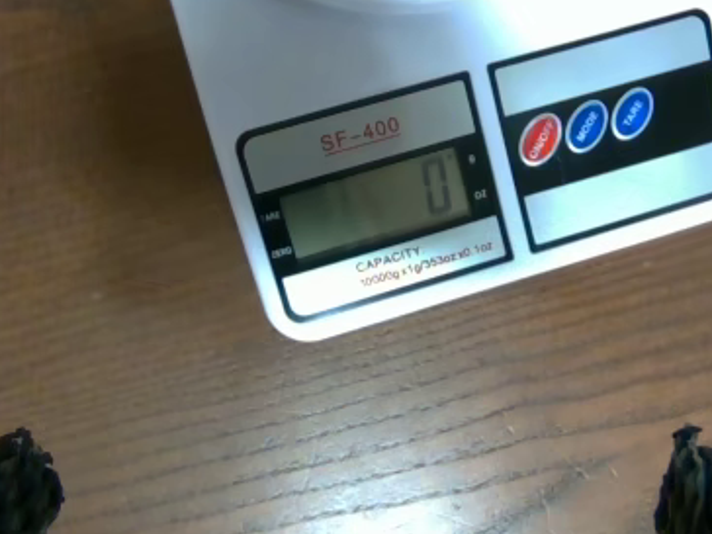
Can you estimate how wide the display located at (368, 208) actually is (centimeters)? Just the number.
1.9
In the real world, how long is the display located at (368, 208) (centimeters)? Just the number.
5.2
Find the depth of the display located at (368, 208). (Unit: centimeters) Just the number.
18.0
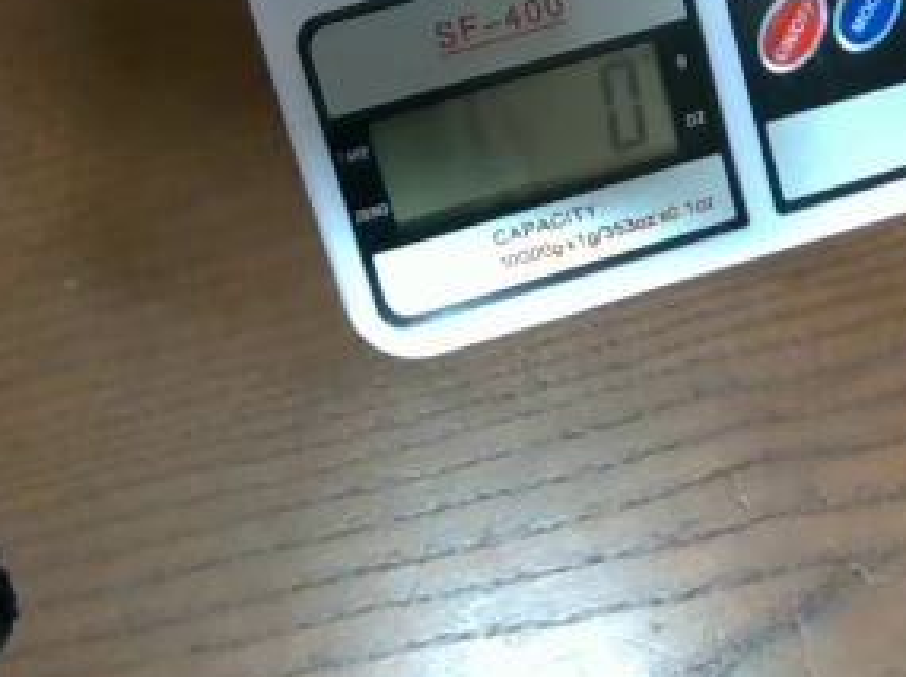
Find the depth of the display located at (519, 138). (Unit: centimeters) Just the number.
18.0
